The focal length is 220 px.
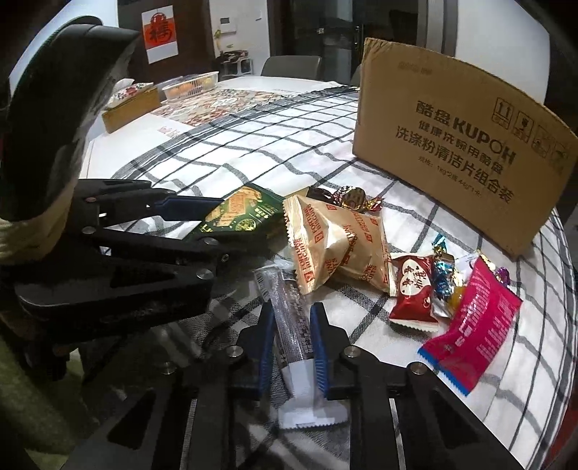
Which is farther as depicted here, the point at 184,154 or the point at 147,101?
the point at 147,101

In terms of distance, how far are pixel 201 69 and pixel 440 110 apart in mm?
2459

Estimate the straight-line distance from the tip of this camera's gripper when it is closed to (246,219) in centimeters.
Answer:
6.8

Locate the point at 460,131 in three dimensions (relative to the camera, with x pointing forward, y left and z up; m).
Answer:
(0.132, -0.146, 0.102)

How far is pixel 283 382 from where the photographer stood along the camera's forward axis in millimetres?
100

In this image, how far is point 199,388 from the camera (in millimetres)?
56

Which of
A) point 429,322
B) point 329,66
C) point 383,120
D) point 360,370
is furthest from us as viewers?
point 329,66

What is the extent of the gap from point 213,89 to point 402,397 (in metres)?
1.059

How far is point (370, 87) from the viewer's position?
0.561 ft

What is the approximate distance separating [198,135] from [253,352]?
15.23 inches

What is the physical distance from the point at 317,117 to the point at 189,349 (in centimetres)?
40.6

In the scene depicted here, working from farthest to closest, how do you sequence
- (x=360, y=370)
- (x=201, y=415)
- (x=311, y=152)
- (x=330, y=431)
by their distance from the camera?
(x=311, y=152)
(x=330, y=431)
(x=360, y=370)
(x=201, y=415)

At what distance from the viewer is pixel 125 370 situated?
0.337 feet

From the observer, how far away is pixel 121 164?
312mm

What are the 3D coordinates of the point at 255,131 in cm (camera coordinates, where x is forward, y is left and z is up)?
(32.1, 5.9, 19.0)

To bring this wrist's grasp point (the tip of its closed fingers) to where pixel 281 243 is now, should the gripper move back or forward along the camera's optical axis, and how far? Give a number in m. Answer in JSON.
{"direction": "forward", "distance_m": 0.040}

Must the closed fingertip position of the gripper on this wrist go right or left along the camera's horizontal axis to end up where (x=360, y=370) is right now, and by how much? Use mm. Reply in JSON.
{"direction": "right", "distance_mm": 22}

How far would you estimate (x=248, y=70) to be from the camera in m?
1.693

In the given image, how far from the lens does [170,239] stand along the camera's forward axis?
0.090 metres

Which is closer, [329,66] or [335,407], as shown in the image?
[335,407]

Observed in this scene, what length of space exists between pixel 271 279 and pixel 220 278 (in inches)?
1.65

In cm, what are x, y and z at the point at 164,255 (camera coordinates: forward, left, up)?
(8.3, 5.4, -0.3)

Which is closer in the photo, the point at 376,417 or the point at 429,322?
the point at 376,417

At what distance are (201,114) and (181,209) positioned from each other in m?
0.465

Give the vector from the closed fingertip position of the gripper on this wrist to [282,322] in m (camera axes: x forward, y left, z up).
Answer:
(-0.014, 0.007, -0.003)

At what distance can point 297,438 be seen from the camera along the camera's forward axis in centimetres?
8.7

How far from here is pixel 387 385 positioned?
6.0 centimetres
